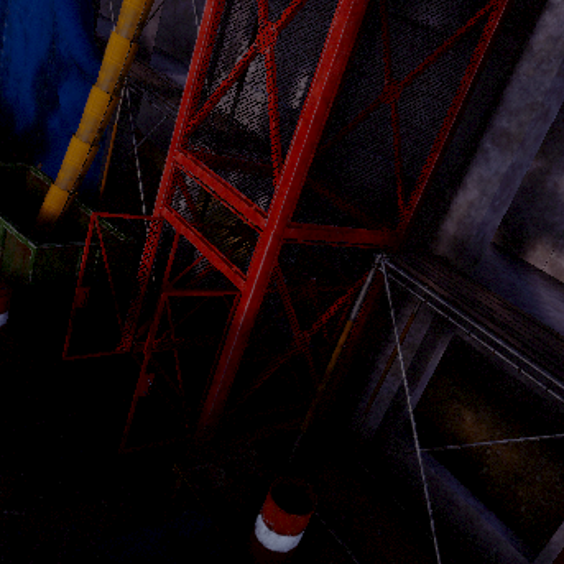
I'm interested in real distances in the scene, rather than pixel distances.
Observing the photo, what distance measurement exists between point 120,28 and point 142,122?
14627mm

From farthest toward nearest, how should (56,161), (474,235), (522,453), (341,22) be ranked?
1. (56,161)
2. (522,453)
3. (474,235)
4. (341,22)

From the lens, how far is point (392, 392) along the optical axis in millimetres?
8741

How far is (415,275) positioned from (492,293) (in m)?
1.32

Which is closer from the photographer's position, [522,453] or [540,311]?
[540,311]

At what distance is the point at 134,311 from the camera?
30.8 feet

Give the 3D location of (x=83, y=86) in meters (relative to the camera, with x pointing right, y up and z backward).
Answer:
(-4.44, 4.49, -13.24)

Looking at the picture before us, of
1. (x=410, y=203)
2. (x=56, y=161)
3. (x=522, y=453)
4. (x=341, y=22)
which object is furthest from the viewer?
(x=56, y=161)

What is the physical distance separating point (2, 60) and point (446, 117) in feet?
51.1

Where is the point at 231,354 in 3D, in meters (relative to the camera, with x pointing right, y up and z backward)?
(-0.64, -1.00, -7.31)

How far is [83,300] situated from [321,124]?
4700mm

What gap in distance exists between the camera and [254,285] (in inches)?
271

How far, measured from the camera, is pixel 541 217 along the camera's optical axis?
10706 millimetres

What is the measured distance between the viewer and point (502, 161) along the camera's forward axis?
7.19 meters

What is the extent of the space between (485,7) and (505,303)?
414 cm

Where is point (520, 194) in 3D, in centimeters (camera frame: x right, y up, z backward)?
(533, 194, -1108)

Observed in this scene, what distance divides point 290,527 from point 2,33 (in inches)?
709

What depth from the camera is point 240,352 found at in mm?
7416

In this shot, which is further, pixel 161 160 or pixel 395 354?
pixel 161 160

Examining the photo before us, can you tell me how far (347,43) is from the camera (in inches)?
228

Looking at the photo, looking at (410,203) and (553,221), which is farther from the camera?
(553,221)

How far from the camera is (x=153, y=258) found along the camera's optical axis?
8952 mm

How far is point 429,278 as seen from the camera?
655 centimetres
